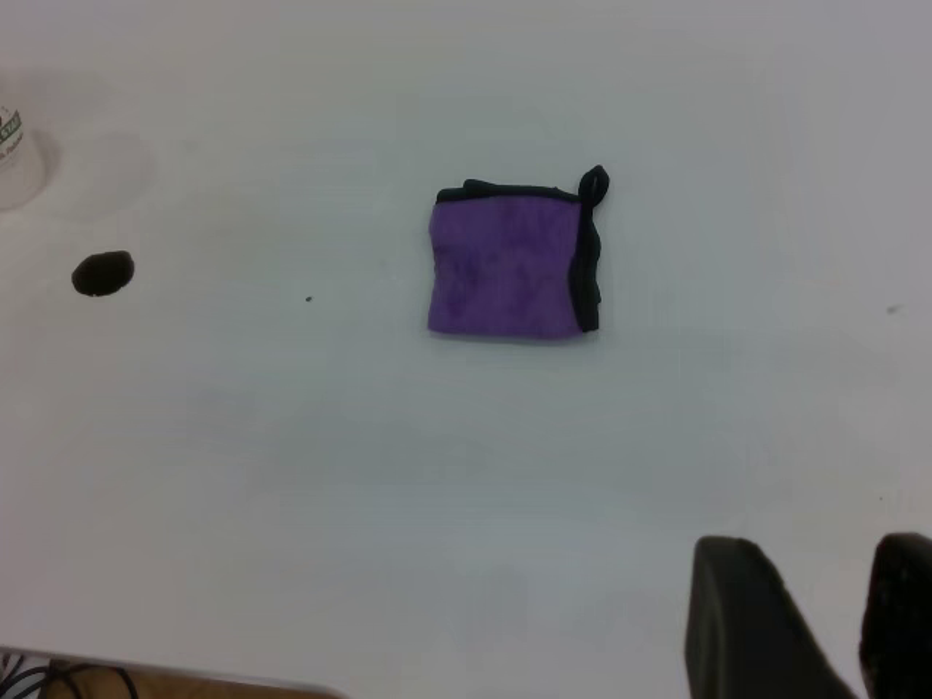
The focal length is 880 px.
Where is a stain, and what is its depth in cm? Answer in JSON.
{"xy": [102, 274], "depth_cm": 62.3}
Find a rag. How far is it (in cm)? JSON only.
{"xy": [510, 262], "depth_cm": 58.3}
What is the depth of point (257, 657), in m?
0.47
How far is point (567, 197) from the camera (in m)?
0.61
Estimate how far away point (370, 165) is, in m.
0.66
